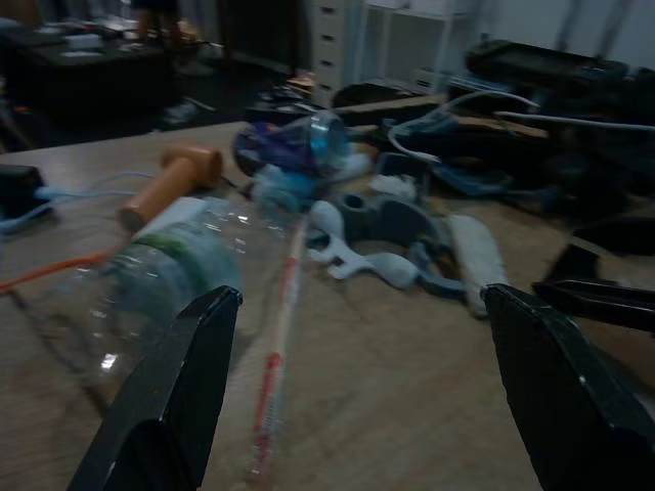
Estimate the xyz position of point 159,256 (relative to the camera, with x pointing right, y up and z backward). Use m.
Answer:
(-0.094, -0.008, -0.227)

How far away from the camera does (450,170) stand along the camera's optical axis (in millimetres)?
419

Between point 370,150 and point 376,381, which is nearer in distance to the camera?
point 376,381

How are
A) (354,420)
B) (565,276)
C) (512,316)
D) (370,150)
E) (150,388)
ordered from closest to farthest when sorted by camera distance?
(150,388), (512,316), (354,420), (565,276), (370,150)

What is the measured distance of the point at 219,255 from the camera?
0.250 meters

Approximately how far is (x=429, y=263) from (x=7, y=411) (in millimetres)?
272

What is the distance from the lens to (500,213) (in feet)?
1.307

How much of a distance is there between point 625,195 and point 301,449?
1.113 ft

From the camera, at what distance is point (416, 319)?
27.8 centimetres

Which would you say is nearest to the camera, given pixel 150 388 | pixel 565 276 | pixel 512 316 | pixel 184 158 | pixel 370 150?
pixel 150 388

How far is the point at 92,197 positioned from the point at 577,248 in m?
0.442

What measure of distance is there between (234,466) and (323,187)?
0.272m

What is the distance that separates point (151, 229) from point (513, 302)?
0.946ft

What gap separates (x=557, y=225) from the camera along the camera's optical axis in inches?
15.04

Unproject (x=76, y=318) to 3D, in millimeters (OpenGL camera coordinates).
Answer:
(-123, -37, -199)

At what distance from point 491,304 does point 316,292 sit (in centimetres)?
20.4

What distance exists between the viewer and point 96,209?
1.256 feet

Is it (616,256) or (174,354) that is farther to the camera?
(616,256)

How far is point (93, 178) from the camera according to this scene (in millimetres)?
431

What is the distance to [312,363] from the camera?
24.7 centimetres

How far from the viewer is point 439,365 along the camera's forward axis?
247 mm

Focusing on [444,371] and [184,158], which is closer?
[444,371]

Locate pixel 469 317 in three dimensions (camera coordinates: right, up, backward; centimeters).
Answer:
(9.3, -5.1, -28.2)
